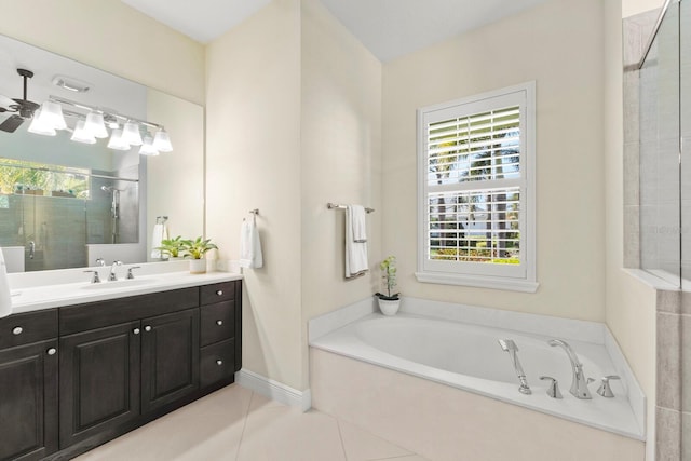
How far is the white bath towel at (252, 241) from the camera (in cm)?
217.8
